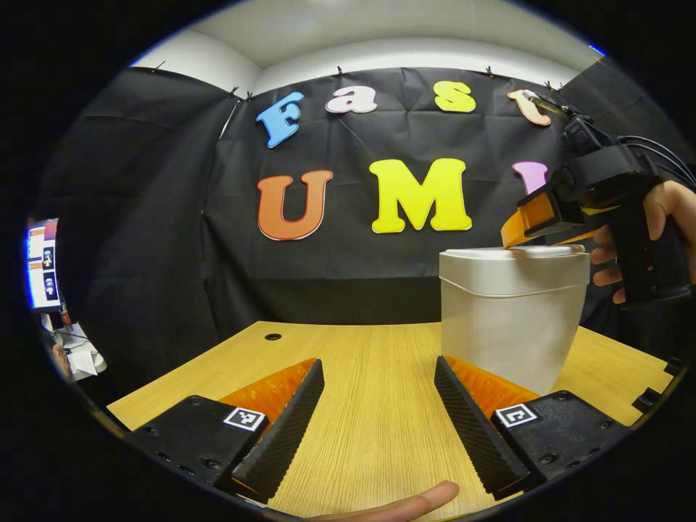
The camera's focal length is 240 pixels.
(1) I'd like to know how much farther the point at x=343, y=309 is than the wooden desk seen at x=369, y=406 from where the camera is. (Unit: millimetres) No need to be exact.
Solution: 436 mm
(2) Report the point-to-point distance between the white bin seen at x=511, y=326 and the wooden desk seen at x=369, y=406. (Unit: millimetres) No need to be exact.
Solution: 260 mm
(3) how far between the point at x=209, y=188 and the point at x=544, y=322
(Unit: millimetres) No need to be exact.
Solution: 1100 mm
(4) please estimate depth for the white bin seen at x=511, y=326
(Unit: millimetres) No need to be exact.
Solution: 195 mm
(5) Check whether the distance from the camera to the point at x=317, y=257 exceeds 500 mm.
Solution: yes
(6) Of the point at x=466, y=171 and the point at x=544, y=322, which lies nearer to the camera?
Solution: the point at x=544, y=322
